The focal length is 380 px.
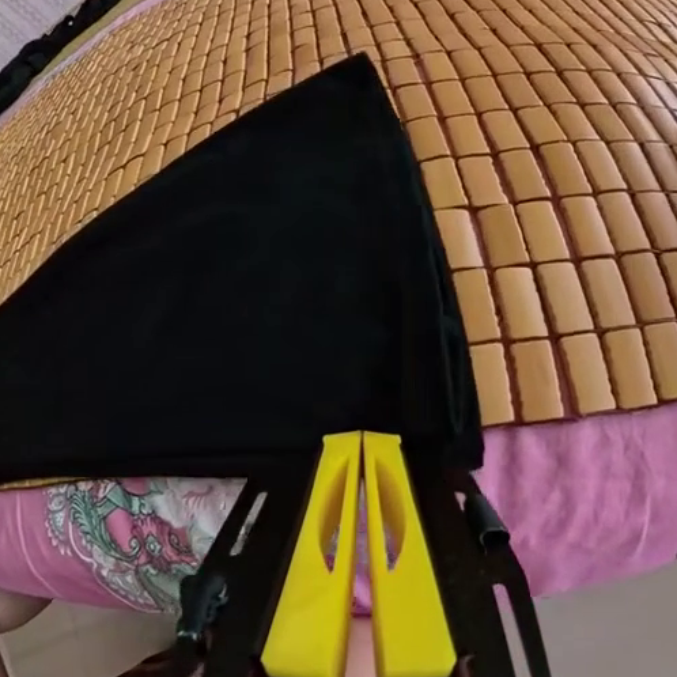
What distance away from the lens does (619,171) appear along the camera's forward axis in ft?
0.568

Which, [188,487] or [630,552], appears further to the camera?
[188,487]

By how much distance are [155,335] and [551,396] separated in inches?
8.54

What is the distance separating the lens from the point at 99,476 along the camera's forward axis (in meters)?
0.209

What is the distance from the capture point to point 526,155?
193 millimetres

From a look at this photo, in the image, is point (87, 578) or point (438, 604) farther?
point (87, 578)

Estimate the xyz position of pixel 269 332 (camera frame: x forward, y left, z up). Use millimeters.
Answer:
(197, 35, 4)

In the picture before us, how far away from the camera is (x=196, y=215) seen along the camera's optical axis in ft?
0.789

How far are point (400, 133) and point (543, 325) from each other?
13.8 centimetres

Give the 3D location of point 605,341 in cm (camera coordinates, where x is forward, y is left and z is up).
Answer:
(15.0, -12.1, 0.5)

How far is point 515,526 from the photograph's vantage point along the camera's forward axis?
0.140m

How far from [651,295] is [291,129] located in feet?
0.770

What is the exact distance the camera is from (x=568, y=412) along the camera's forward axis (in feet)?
0.480

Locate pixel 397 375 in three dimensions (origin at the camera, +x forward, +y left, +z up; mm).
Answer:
(169, -26, -16)

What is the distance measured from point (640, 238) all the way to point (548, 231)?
0.051m

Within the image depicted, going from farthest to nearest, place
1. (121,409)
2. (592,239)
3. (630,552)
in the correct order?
1. (121,409)
2. (592,239)
3. (630,552)

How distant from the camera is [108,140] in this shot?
35.1 centimetres

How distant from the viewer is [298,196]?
223mm

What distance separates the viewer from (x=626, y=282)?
0.512 ft

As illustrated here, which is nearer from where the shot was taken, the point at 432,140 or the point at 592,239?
the point at 592,239

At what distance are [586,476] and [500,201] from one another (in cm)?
14.3

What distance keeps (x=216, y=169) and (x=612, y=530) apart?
31.0 cm

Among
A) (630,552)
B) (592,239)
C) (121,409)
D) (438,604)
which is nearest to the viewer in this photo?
(438,604)
